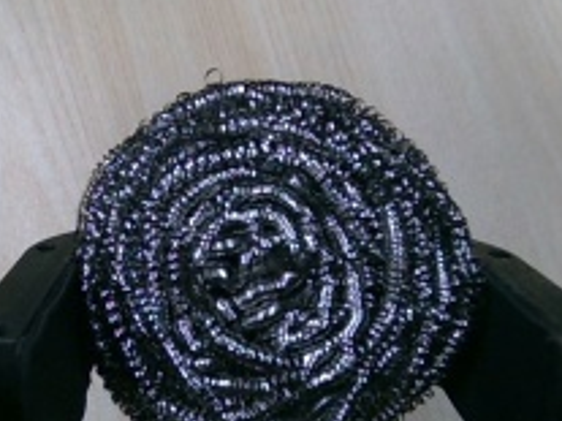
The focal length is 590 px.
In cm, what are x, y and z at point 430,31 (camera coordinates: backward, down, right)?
(-15.8, -4.6, 3.7)

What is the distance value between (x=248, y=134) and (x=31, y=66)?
0.105 m

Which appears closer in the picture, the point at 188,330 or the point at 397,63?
the point at 188,330

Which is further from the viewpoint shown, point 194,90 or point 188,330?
point 194,90

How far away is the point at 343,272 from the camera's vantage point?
0.220 feet

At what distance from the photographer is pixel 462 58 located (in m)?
0.157

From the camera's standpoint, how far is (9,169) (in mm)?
144

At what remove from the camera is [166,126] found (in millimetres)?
70

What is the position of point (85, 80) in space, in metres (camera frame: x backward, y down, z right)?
(-0.149, -0.034, -0.051)

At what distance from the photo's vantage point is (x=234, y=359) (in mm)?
65

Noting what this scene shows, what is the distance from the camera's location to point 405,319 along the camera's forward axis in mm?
68

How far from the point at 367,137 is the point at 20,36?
0.385 feet

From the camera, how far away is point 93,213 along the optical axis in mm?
69

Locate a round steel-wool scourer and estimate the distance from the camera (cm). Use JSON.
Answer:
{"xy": [275, 275], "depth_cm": 6.5}

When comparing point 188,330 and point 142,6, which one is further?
point 142,6

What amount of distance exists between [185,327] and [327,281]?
1.7 centimetres

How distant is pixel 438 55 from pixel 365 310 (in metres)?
0.107

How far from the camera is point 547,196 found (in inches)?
6.01
